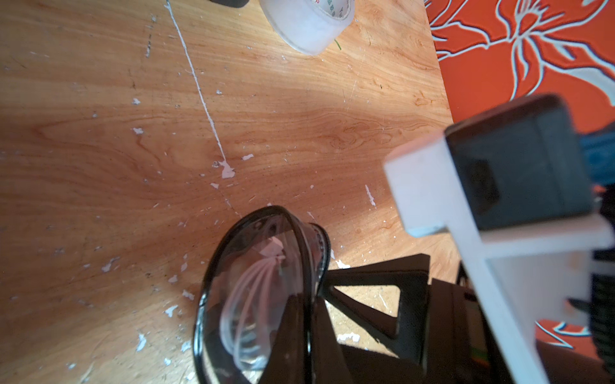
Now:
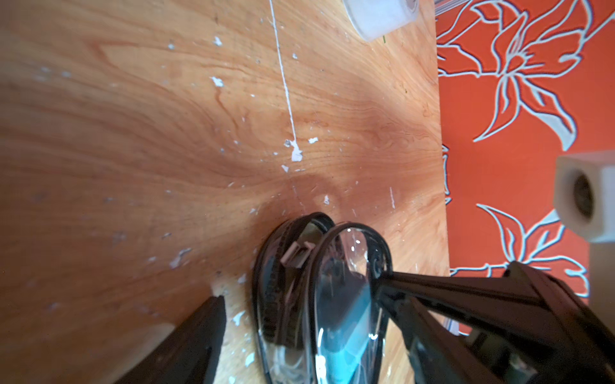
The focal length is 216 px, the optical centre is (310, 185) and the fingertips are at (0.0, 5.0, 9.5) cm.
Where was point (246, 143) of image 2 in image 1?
[170, 171]
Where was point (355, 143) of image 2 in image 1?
[306, 151]
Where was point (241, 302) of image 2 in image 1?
[173, 298]
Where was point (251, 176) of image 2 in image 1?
[177, 196]
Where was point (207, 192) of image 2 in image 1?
[133, 213]
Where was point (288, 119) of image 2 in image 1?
[216, 144]
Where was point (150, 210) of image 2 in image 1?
[83, 231]
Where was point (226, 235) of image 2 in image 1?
[154, 244]
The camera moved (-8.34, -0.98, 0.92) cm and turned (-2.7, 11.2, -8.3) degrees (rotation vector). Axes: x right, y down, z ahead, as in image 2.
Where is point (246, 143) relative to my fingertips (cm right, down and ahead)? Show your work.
Match in image 1: (170, 171)
Lens distortion: small
Corrected for the turn = (170, 171) rotated by (2.7, -11.2, 8.3) degrees = (104, 130)
Parallax in x = 104 − 246 = -142 px
Pixels from centre = 104 − 310 = -206 px
Depth = (focal length × move right − pixels from centre × move ahead) / parallax = (216 × (-8.34) − (-206) × 0.92) / (-142) = (-1801.44 − (-189.52)) / (-142) = -1611.92 / (-142) = 11.4 cm
Right of the camera = (x − centre x) × depth / focal length = (246 − 310) × 11.4 / 216 = -3.4 cm
Down from the camera = (y − centre y) × depth / focal length = (143 − 185) × 11.4 / 216 = -2.2 cm
From the fingertips = (right, down, depth) − fingertips = (-3.4, -2.2, 11.4) − (0.0, 5.0, 9.5) = (-3.4, -7.2, 1.9) cm
Between the fingers? no
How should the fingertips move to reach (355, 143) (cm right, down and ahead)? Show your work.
Match in image 1: (306, 151)
Lens distortion: small
Corrected for the turn = (306, 151) rotated by (2.7, -11.2, 8.3) degrees = (269, 136)
Parallax in x = 269 − 355 = -86 px
Pixels from centre = 269 − 310 = -41 px
Depth = (focal length × move right − pixels from centre × move ahead) / parallax = (216 × (-8.34) − (-41) × 0.92) / (-86) = (-1801.44 − (-37.72)) / (-86) = -1763.72 / (-86) = 20.5 cm
Right of the camera ≈ 4.2 cm
Down from the camera ≈ -3.7 cm
From the fingertips = (right, down, depth) − fingertips = (4.2, -3.7, 20.5) − (0.0, 5.0, 9.5) = (4.2, -8.7, 11.0) cm
Between the fingers? no
